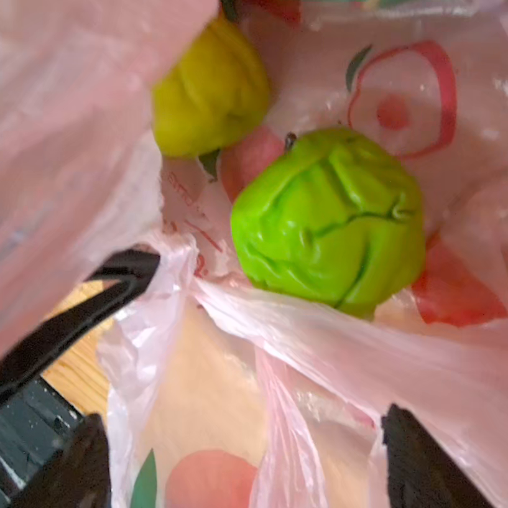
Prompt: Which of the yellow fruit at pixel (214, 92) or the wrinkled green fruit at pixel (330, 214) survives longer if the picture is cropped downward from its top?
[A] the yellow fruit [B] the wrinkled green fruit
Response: B

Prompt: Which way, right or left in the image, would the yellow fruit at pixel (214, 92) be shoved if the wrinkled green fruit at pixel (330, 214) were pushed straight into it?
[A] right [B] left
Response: B

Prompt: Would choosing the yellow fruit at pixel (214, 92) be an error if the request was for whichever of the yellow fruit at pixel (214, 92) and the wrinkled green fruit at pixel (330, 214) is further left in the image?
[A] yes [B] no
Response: B

